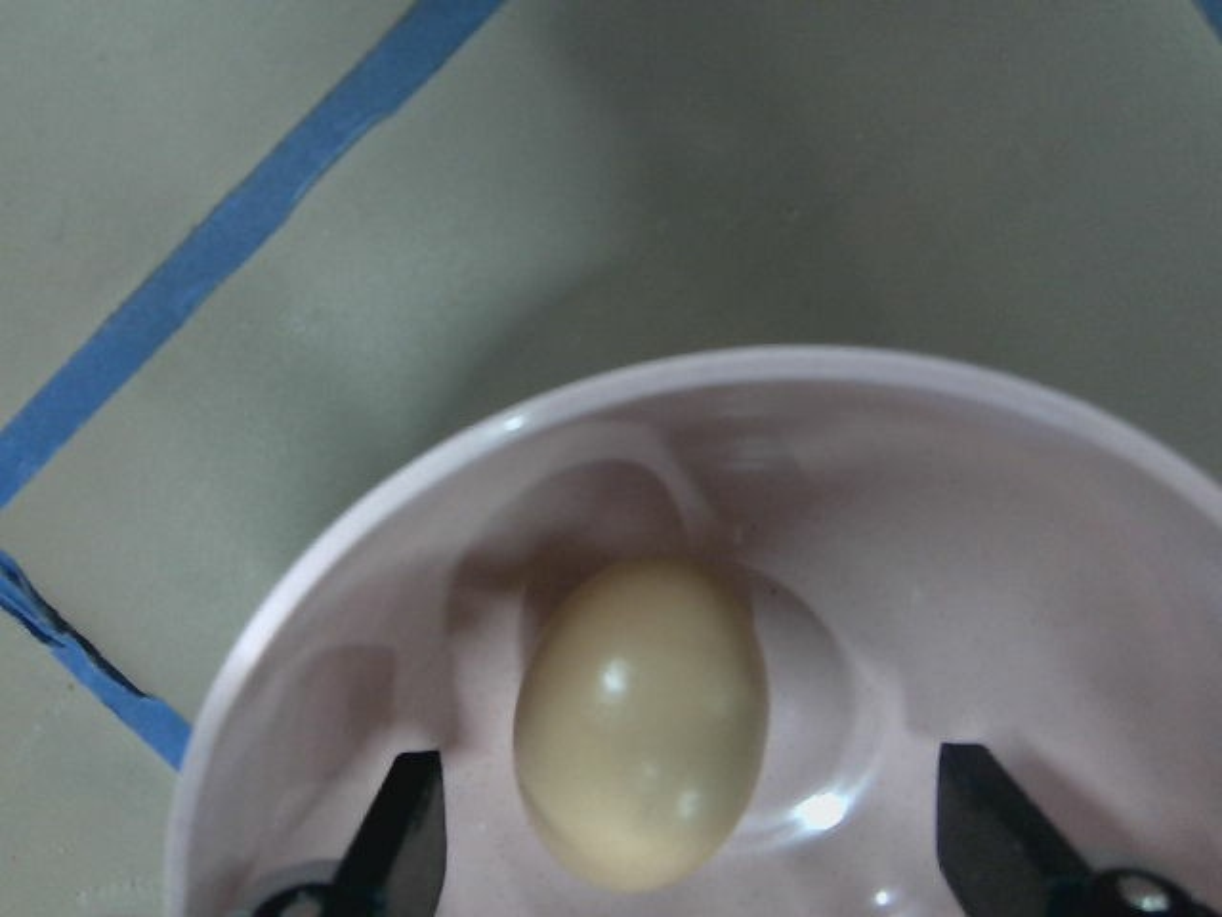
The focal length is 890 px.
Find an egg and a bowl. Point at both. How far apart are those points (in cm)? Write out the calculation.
Egg: pixel (642, 702), depth ≈ 13.8 cm
Bowl: pixel (969, 558), depth ≈ 15.6 cm
Difference in the image plane ≈ 6.2 cm
Depth difference = 15.6 - 13.8 = 1.8 cm
Total distance = √(difference in the image plane² + depth difference²) = √(6.2² + 1.8²) = 6.5 cm
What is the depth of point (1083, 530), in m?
0.141
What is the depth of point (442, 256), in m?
0.159
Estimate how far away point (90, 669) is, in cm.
17.7
